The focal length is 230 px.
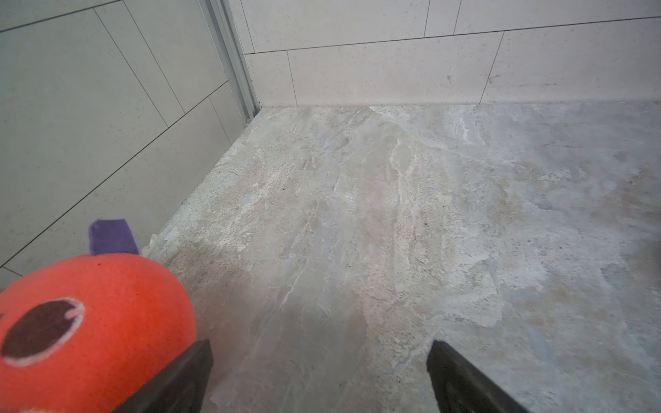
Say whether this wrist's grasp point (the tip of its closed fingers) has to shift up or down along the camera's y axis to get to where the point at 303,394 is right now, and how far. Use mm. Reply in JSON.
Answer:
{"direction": "down", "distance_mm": 51}

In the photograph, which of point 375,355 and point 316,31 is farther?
point 316,31

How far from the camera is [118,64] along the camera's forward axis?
0.791ft

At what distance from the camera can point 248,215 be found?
0.246 meters

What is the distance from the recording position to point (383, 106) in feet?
1.177

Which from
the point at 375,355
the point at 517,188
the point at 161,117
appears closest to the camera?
the point at 375,355

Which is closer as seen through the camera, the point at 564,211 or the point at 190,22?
the point at 564,211

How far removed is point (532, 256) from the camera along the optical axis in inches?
6.95

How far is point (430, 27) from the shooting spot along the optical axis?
0.323 metres

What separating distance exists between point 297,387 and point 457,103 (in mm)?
382

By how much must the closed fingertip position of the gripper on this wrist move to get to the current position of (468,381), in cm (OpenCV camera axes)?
(4.4, -0.4, -2.6)

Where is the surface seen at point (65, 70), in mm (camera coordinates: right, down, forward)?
(-227, -123, 205)

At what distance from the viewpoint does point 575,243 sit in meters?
0.179

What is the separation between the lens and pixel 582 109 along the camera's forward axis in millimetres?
287

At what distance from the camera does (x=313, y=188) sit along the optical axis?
0.259 meters

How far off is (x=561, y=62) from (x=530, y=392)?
39.8cm

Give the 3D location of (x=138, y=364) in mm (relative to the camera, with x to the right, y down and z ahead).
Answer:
(-77, 58, 97)

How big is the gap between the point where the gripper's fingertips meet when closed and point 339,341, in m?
0.069

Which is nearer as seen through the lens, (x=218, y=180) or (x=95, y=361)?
(x=95, y=361)

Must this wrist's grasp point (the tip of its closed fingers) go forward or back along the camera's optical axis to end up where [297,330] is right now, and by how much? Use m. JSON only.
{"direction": "forward", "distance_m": 0.070}

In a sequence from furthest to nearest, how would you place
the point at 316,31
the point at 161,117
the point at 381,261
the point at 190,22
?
the point at 316,31 → the point at 190,22 → the point at 161,117 → the point at 381,261

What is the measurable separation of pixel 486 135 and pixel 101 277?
365mm

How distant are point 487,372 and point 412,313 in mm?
49

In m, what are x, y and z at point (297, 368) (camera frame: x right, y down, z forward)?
(-0.015, 0.093, 0.150)

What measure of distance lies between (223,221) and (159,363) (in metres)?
0.158

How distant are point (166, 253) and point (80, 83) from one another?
16.7 cm

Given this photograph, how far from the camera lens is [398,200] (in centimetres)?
22.9
